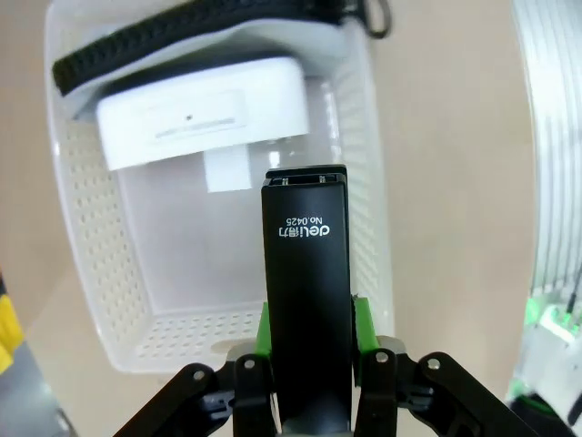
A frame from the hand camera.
**In this picture, how far from the camera is the small white slip near column 226, row 171 (centimetres)?**
26.1 cm from the camera.

**Pick the farther one: point column 386, row 163 or point column 245, row 111.**
Point column 386, row 163 is deeper.

**depth of point column 506, row 220
(Unit: centimetres)**
Maybe 27.6 cm.

**Tell me whether point column 493, row 41 is closer to the camera than point column 143, row 26. Write 1 for yes and 0 for no.**
0

**Is point column 302, row 13 further back in the scene than point column 389, row 194? Write 1 for yes and 0 for no.**
0

